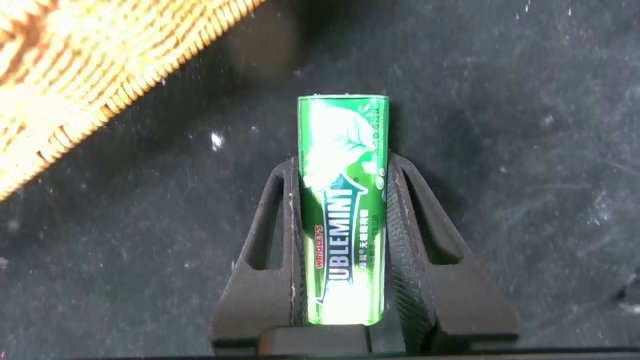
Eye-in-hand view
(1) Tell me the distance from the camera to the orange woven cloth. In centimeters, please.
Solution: 8.4 cm
